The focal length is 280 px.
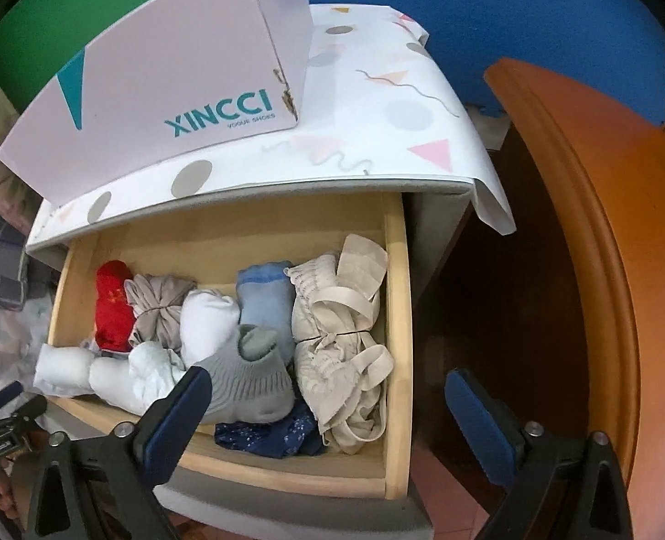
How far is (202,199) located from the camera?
167mm

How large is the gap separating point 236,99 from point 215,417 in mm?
235

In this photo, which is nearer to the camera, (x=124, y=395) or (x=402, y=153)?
(x=402, y=153)

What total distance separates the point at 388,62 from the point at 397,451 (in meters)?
0.322

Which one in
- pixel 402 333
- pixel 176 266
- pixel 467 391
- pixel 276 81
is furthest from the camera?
pixel 176 266

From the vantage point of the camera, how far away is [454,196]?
158 mm

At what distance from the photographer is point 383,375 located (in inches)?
7.10

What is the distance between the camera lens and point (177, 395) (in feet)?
0.250

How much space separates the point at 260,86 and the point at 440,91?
139mm

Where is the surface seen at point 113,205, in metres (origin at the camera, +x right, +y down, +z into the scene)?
(-0.190, -0.060, 0.182)

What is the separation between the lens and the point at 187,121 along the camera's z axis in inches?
6.22

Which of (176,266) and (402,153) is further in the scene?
(176,266)

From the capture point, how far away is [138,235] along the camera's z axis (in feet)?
1.062

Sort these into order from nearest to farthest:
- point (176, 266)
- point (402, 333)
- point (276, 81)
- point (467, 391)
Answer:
point (467, 391)
point (276, 81)
point (402, 333)
point (176, 266)

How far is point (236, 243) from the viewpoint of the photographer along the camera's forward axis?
1.033 ft

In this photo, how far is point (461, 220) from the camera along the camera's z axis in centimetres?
18.4

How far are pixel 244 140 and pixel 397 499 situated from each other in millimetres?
285

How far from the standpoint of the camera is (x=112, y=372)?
0.226 m

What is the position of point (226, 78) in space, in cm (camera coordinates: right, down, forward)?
(-6.4, -11.9, 13.2)

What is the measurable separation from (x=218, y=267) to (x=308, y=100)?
8.39 inches

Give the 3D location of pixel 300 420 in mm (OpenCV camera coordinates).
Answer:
(-28, 128, 211)

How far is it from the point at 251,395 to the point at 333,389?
0.066m

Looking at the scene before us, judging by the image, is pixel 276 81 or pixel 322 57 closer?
pixel 276 81
